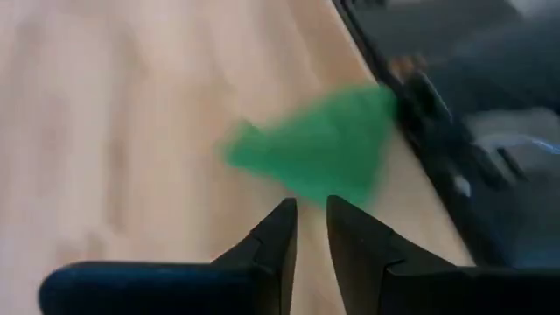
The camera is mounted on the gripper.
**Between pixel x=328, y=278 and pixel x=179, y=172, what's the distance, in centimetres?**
14.0 cm

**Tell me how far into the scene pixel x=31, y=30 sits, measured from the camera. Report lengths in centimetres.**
30.0 cm

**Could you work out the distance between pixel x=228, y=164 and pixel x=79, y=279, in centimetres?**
20.3 cm

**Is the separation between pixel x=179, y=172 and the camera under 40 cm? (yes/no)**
yes

